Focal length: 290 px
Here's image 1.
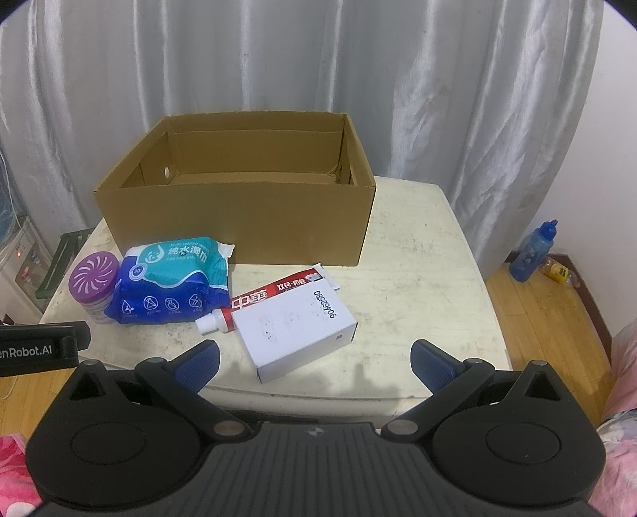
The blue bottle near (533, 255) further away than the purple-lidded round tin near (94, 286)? yep
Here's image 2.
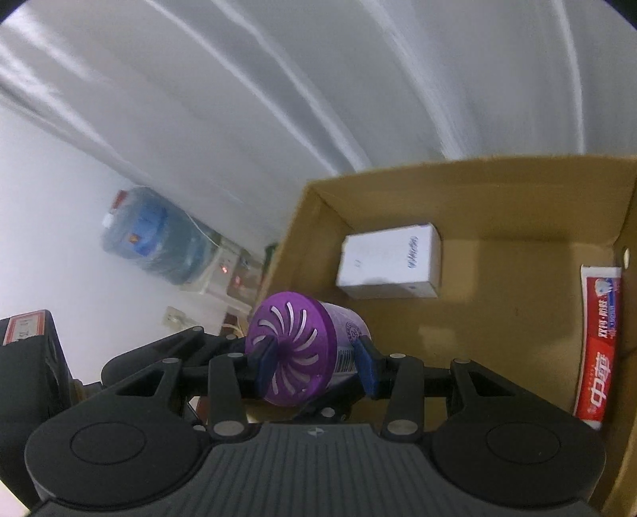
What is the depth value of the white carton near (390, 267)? roughly 276 mm
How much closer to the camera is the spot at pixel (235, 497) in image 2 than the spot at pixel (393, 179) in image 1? 416 mm
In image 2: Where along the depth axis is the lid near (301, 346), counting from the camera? roughly 133 mm
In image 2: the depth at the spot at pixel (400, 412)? roughly 63 mm
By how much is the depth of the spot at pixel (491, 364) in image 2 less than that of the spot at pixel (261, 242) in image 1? 95 mm
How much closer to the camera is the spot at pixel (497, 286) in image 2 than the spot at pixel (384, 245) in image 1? 114 mm
